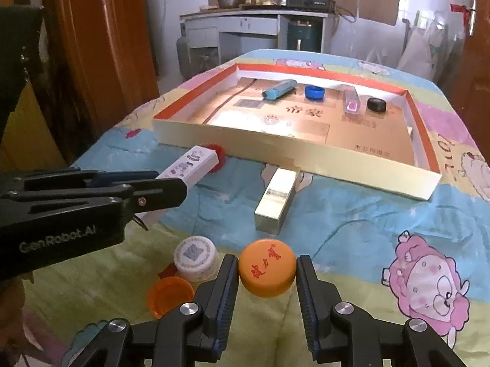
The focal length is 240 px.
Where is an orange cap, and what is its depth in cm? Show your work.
Position in the image: (268, 262)
Opposite edges: (267, 238), (267, 297)
Size in the image = 297 − 238 = 59 px
True size ≈ 3.0 cm
Distance = focal length × true size ÷ size in the image = 240 × 3.0 ÷ 59 = 12.2 cm
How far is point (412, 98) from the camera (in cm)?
29.1
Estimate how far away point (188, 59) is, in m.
1.845
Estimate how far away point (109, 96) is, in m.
0.283
